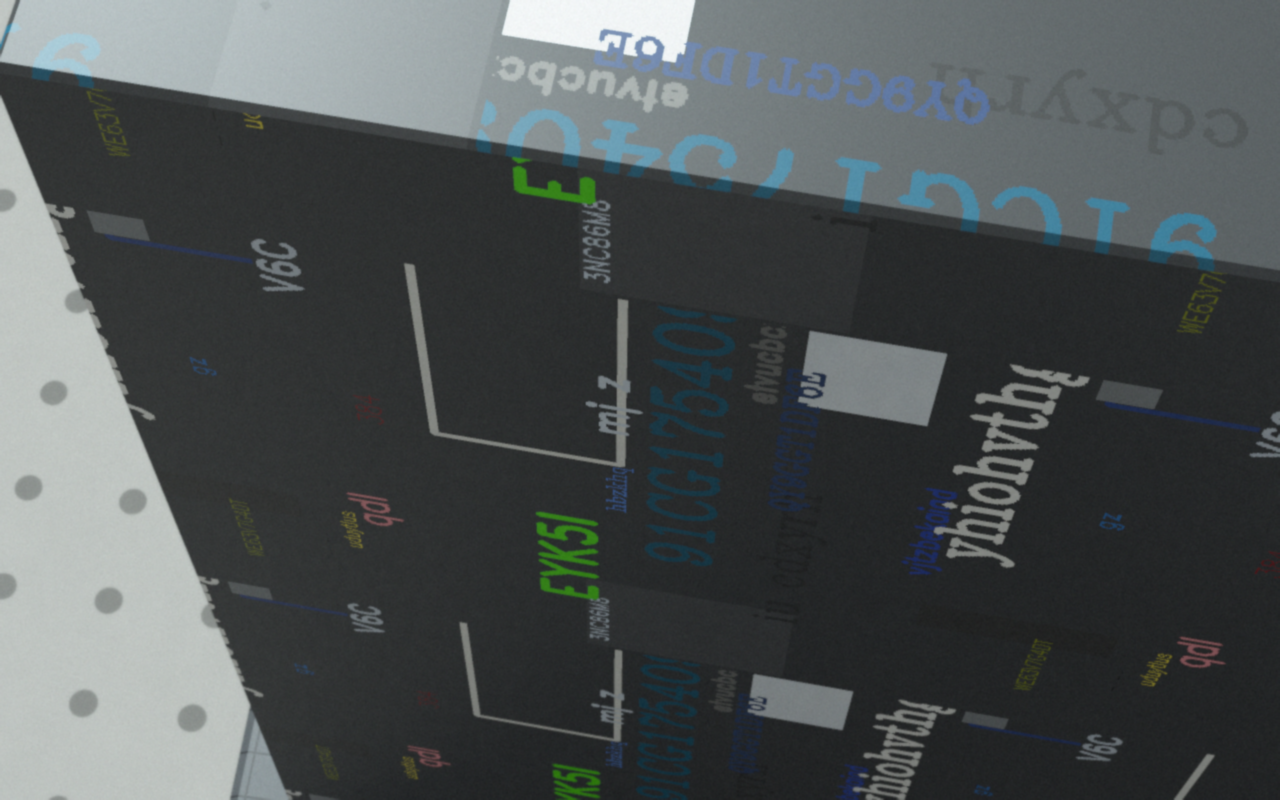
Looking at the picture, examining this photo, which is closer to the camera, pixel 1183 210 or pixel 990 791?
pixel 1183 210

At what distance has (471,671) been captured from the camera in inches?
14.43

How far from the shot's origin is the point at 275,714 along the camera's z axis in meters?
0.41

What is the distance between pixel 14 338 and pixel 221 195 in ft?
3.94

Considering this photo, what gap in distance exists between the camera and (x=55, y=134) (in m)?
0.24

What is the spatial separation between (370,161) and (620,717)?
0.514 ft

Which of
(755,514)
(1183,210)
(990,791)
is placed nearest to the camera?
(1183,210)

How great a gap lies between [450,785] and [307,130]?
8.35 inches

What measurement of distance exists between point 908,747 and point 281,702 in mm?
104

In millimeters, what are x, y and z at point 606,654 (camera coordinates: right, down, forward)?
(-5, 36, 349)

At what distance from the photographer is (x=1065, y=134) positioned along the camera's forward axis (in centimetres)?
23.1

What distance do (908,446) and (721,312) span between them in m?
0.03

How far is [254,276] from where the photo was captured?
0.859ft

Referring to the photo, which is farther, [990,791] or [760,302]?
[990,791]

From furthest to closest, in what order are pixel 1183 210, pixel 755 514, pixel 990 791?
pixel 990 791
pixel 755 514
pixel 1183 210

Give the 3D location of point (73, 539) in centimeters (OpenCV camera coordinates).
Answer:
(-31.0, 7.6, 135.3)

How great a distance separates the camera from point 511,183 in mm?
234

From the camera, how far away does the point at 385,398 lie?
0.28 metres

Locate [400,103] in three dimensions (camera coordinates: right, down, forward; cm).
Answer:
(-2.2, -2.8, 23.1)

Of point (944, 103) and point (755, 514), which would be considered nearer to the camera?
point (944, 103)

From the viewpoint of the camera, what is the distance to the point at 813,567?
0.31 m

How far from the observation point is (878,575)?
1.000ft

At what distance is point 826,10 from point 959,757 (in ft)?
0.51
